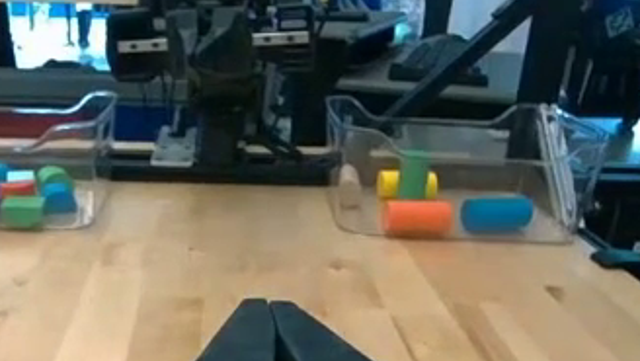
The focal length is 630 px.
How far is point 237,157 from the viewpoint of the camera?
75.5cm

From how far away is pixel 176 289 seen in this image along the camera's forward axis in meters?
0.486

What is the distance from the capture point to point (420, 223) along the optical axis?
632mm

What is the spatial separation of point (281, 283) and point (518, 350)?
0.179 metres

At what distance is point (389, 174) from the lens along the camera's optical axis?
2.040 feet

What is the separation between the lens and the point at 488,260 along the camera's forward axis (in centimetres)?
59.5

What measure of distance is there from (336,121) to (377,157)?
5.5cm

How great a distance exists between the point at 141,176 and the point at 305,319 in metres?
0.660

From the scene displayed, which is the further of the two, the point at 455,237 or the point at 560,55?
the point at 560,55

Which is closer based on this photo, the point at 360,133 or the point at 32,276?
the point at 32,276

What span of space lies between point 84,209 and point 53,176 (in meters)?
0.043

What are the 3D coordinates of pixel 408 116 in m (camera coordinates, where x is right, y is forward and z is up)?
(0.101, 0.791, 0.075)

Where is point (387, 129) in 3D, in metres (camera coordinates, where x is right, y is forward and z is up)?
(0.075, 0.773, 0.058)

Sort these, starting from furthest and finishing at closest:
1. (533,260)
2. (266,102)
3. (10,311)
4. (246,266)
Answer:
(266,102), (533,260), (246,266), (10,311)

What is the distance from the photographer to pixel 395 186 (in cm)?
62.3

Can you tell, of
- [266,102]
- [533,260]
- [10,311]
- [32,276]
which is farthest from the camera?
[266,102]

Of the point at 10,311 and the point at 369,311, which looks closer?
the point at 10,311

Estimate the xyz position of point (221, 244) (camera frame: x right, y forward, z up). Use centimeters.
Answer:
(-9.1, 57.1, -5.9)

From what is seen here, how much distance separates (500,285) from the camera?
0.550m

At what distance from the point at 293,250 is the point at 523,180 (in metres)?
0.237

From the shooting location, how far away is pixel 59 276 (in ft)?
1.582

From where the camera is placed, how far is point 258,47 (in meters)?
0.577

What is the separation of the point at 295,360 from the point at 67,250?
1.637 feet
